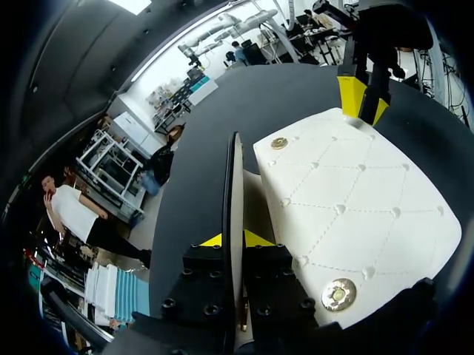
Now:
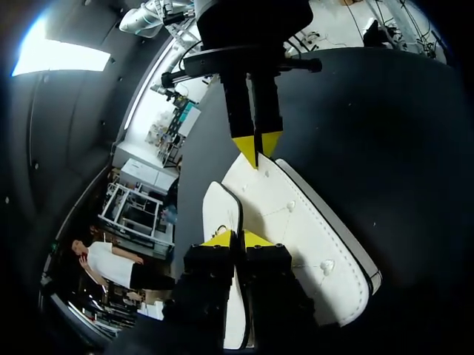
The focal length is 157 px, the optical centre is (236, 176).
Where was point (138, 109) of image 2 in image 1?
[153, 65]
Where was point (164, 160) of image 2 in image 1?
[157, 125]
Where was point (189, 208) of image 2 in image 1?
[193, 171]
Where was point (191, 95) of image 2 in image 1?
[209, 71]
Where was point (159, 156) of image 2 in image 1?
[154, 119]
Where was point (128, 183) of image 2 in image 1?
[116, 135]
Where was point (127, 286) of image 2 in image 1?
[84, 240]
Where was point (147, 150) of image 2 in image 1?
[144, 109]
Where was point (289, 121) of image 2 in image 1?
hidden
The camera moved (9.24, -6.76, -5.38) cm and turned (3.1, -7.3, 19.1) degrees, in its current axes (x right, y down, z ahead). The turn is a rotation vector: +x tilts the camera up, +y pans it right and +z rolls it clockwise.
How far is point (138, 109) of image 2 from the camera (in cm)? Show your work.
In image 1: (153, 65)
Lens distortion: too large to triangulate
Depth by eye ≈ 452.4 cm
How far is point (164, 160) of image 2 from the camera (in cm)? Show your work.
In image 1: (157, 125)
Lens distortion: too large to triangulate
Depth by eye ≈ 519.9 cm
